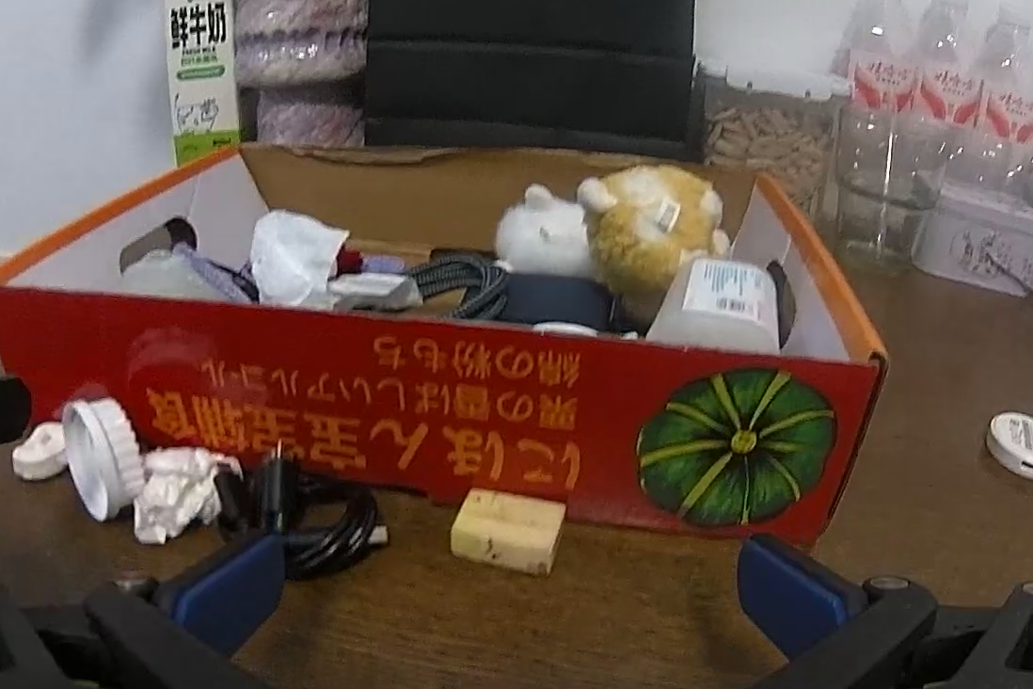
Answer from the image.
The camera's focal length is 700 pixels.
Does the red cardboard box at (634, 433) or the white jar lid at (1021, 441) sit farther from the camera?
white jar lid
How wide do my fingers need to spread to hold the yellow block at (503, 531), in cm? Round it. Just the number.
3
